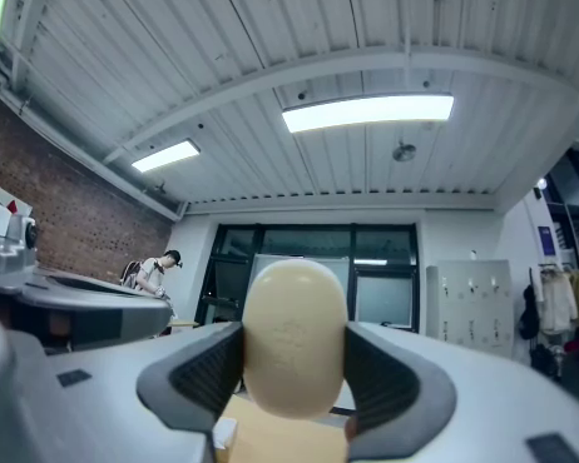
Compute the norm of the vector from the surface at (146, 110) to the surface at (421, 164). I need it in metres. No need to be exact. -> 3.1 meters
Where along the depth axis is the surface at (402, 213), counting from the camera in metres? No need to be exact. -> 2.3 meters
So how far is the surface at (453, 250) from the surface at (297, 210) in metres? No need to be exact. -> 2.1 meters
